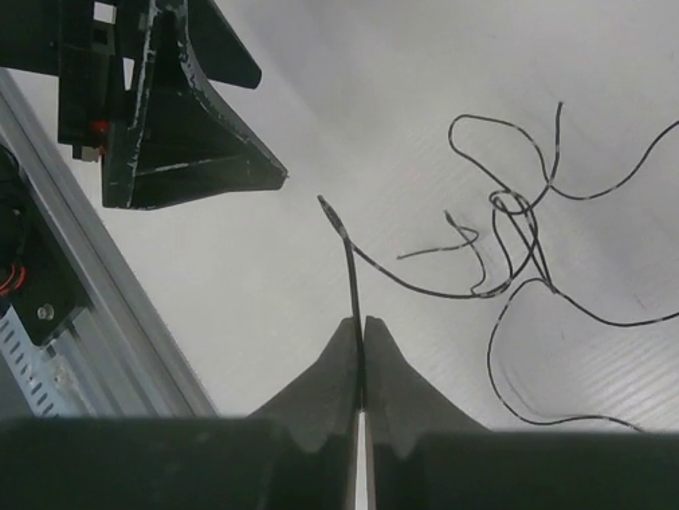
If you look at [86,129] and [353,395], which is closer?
[353,395]

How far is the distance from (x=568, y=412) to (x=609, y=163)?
0.14m

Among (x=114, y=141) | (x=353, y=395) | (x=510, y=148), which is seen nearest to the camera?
(x=353, y=395)

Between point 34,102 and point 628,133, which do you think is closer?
point 628,133

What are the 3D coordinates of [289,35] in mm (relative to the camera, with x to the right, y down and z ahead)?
(-34, -149, 363)

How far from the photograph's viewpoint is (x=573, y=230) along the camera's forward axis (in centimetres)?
28.4

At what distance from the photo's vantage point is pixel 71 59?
196 millimetres

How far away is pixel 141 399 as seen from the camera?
0.41m

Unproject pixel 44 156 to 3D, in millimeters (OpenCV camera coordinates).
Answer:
(-251, -84, 461)

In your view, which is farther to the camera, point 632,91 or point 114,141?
point 632,91

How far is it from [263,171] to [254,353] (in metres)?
0.16

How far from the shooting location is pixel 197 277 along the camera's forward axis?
0.39 meters

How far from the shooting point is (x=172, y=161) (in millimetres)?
227

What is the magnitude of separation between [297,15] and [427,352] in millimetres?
240

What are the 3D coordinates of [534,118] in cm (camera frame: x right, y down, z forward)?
(11.1, -7.7, 29.4)

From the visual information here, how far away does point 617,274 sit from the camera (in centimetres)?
27.3

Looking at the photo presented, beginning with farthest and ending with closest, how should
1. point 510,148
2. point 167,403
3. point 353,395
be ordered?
point 167,403, point 510,148, point 353,395

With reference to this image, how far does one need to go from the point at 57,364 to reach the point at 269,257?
0.735ft

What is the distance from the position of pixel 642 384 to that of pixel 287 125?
26.8 centimetres

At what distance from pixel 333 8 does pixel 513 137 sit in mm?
148

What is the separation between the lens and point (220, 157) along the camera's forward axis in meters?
0.24

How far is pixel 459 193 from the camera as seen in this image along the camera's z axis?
311mm

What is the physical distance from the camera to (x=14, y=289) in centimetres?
45.8
